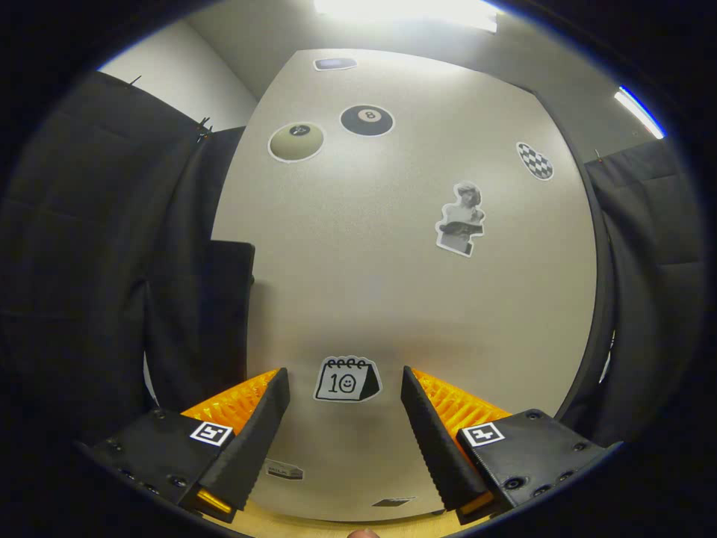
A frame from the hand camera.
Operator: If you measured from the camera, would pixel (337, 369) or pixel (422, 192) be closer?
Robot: Pixel (337, 369)
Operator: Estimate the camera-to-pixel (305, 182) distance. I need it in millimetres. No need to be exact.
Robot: 163 millimetres
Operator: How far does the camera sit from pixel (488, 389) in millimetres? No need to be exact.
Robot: 149 millimetres
